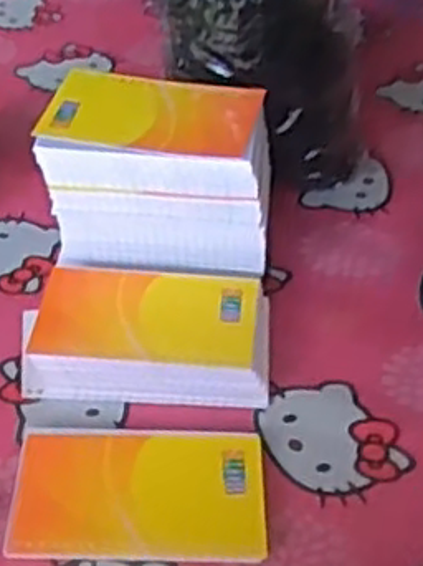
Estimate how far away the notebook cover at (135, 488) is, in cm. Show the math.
Edges: (12, 493), (265, 498)
Actual span ~ 13.3 cm
Span in pixels = sqrt((265 - 12)**2 + (498 - 493)**2) = 253 px
Focal length ~ 1010 px
Distance = focal length * actual span / span in pixels = 1010 * 13.3 / 253 = 53.1 cm
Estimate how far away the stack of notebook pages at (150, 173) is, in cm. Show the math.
Edges: (34, 158), (269, 158)
Actual span ~ 15.2 cm
Span in pixels = 269 - 34 = 235 px
Distance = focal length * actual span / span in pixels = 1010 * 15.2 / 235 = 65.3 cm
